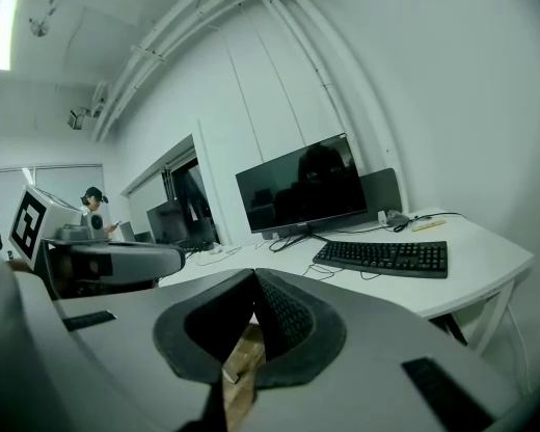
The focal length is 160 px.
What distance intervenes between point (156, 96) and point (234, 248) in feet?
6.76

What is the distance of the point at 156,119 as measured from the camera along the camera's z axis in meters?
1.38

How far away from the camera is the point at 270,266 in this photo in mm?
711

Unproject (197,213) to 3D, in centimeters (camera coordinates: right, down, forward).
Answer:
(-86.4, -1.7, 177.3)

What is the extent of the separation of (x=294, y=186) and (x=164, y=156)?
157.4 centimetres

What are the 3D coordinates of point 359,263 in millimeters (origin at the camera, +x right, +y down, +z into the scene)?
(285, 155, 471)

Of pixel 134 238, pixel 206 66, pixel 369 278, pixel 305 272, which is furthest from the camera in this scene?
pixel 134 238

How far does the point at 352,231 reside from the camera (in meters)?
0.77

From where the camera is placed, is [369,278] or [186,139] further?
[186,139]

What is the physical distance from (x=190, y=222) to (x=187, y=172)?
2.515 feet

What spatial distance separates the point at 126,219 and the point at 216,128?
2.73m

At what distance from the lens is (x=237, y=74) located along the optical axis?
3.026 ft

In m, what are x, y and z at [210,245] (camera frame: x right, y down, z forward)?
(-0.464, 0.241, 1.184)

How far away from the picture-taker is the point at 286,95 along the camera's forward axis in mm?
858

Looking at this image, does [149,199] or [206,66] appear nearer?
[206,66]

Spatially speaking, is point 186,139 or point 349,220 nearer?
point 349,220

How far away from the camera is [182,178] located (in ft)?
5.69

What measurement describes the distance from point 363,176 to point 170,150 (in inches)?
68.54

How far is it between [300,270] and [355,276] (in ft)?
0.68

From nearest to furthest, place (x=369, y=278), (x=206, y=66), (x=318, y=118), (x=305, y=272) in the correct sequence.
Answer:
(x=369, y=278) < (x=305, y=272) < (x=318, y=118) < (x=206, y=66)

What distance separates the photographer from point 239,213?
4.033 feet

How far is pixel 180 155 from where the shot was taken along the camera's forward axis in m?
1.56

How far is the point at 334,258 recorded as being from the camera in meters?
0.56
